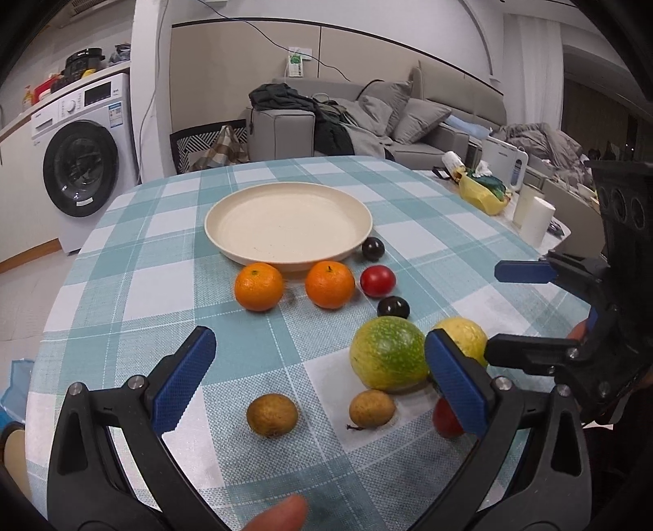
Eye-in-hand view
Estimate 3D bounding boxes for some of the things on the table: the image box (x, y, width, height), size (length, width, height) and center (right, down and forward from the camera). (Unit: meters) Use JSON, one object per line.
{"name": "small brown potato", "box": [349, 390, 47, 38], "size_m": [0.025, 0.021, 0.024], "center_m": [0.026, 0.089, 0.131]}

